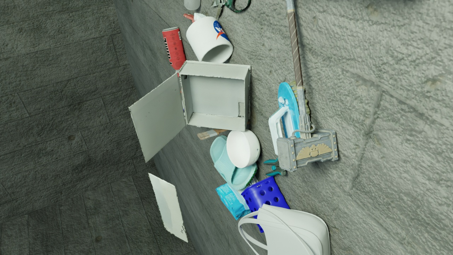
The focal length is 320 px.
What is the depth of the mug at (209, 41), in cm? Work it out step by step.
Edges: (195, 12), (223, 63)
Real size across the line of sight ≈ 14.8 cm
Apparent size = √((223 - 195)² + (63 - 12)²) = 58 px
Distance = focal length · real size / apparent size = 320 · 14.8 / 58 = 81.7 cm
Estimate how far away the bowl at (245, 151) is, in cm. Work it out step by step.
Edges: (243, 131), (243, 168)
Real size across the line of sight ≈ 9.8 cm
Apparent size = 168 - 131 = 37 px
Distance = focal length · real size / apparent size = 320 · 9.8 / 37 = 84.8 cm
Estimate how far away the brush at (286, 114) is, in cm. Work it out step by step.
Edges: (286, 82), (276, 155)
Real size across the line of sight ≈ 13.9 cm
Apparent size = √((286 - 276)² + (155 - 82)²) = 74 px
Distance = focal length · real size / apparent size = 320 · 13.9 / 74 = 60.1 cm
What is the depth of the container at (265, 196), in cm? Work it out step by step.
Edges: (272, 176), (288, 209)
Real size across the line of sight ≈ 9.5 cm
Apparent size = √((288 - 272)² + (209 - 176)²) = 37 px
Distance = focal length · real size / apparent size = 320 · 9.5 / 37 = 82.2 cm
